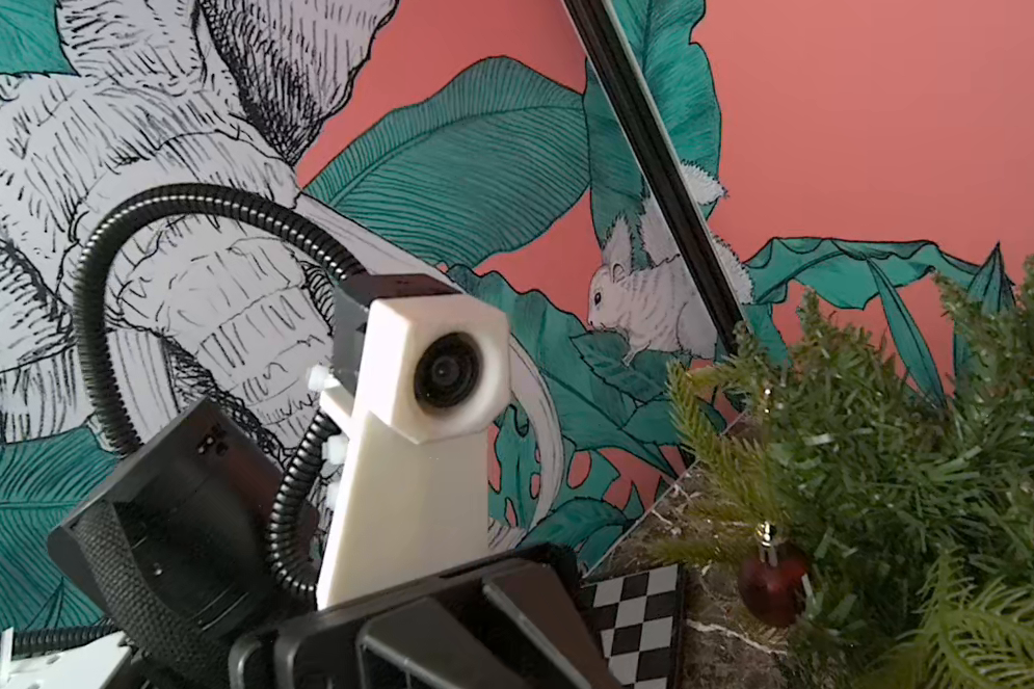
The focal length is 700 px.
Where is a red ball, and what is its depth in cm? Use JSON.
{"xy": [769, 584], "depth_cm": 23.3}
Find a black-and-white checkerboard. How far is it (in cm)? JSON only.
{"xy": [630, 606], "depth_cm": 70.2}
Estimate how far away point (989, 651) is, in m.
0.17
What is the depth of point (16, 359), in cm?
57.7
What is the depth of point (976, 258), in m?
0.62
